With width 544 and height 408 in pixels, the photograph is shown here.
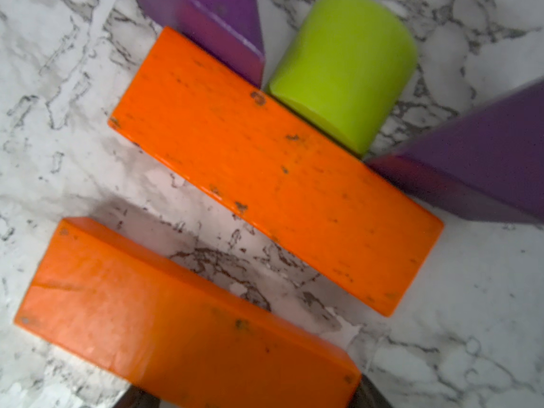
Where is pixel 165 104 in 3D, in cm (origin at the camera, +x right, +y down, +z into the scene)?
(-2.7, -2.3, 8.1)

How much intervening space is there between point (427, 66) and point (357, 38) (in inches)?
1.29

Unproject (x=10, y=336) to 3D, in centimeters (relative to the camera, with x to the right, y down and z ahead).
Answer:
(-7.9, 3.7, 9.1)

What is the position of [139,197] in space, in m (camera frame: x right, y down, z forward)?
(-0.040, -0.002, 0.095)

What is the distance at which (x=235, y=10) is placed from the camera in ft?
0.225

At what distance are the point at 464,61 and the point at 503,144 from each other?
0.142ft

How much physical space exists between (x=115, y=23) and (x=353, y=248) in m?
0.091

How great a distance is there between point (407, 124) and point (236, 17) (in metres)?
0.061

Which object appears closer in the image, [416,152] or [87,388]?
[416,152]

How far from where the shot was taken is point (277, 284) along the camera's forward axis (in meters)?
0.098

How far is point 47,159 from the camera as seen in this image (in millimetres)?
93

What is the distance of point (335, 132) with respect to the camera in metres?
0.086

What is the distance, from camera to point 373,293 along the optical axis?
0.085 metres

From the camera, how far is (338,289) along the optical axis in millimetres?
99

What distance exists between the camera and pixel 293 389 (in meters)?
0.084

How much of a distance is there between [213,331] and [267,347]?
0.58 inches

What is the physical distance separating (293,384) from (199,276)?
1.53 inches

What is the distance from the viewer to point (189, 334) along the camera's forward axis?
0.267 feet

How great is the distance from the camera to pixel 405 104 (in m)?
0.102

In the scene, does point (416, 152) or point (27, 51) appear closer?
point (416, 152)

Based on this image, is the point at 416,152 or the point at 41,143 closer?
the point at 416,152
